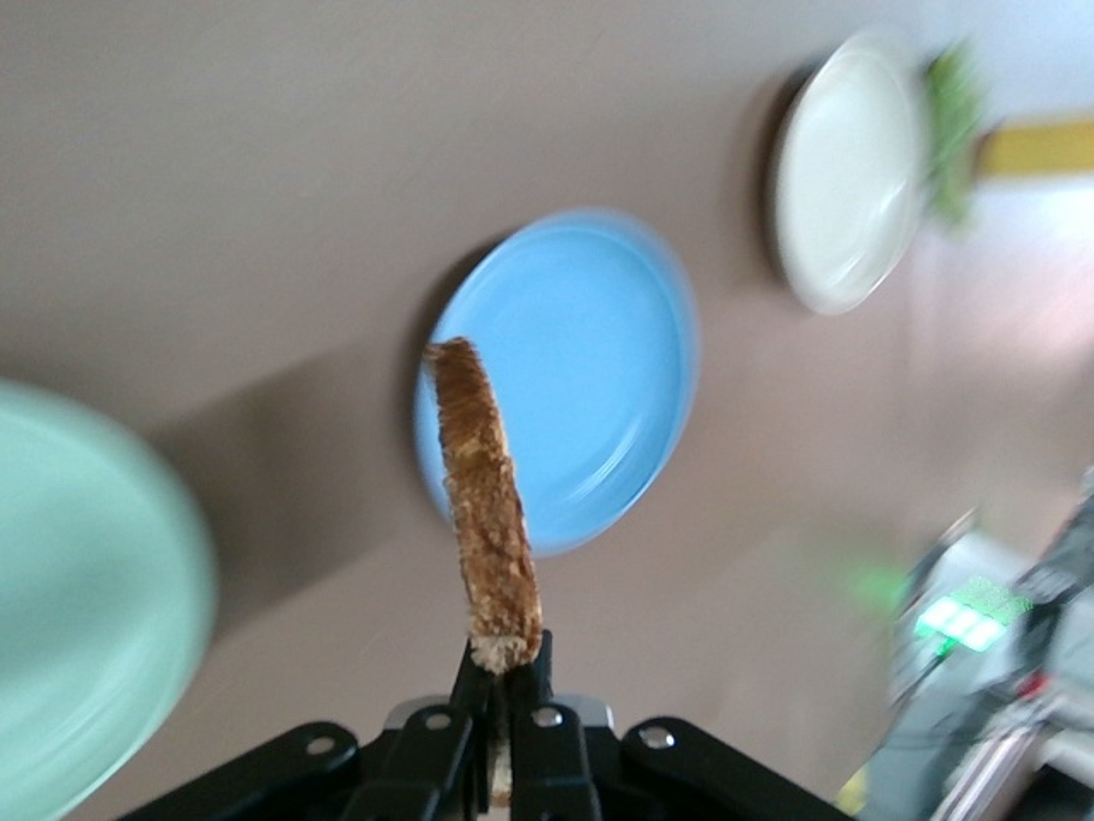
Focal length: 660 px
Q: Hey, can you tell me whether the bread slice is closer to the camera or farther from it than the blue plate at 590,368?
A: Closer
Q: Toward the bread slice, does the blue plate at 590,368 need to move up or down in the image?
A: Down
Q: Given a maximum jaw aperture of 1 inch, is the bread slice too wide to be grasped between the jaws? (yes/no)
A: No
